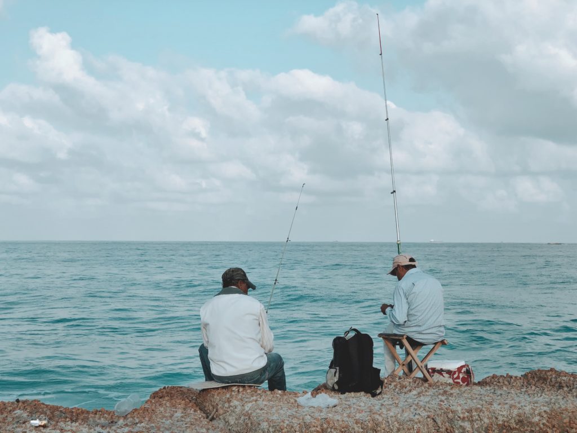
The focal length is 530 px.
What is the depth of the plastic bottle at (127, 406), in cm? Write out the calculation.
Edges: (114, 412), (140, 398)
Actual span: about 27.4 cm
Span in the image = sqrt((140 - 114)^2 + (412 - 398)^2) = 30 px
Depth = focal length * actual span / span in the image = 530 * 27.4 / 30 = 484.1 cm
